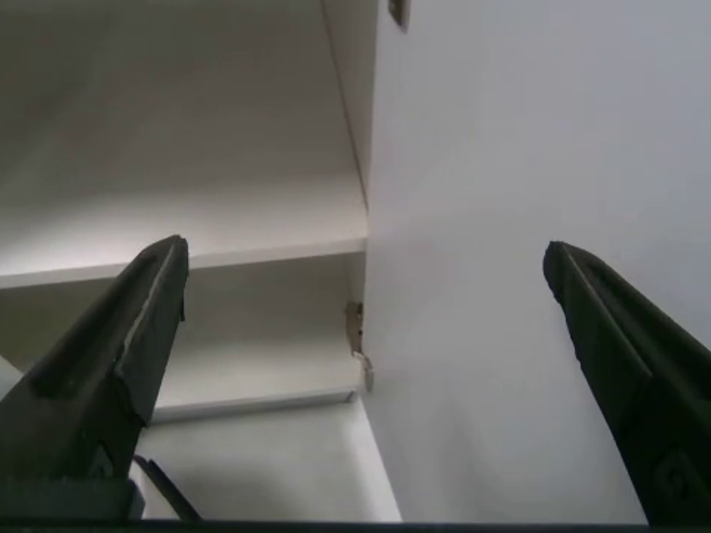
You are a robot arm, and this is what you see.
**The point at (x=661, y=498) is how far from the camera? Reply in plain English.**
Estimated at 3.3 inches.

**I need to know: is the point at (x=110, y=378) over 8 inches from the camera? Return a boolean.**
False

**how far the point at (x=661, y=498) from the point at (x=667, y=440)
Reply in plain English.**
Estimated: 0.4 inches.

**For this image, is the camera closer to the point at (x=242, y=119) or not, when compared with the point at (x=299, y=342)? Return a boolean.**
True

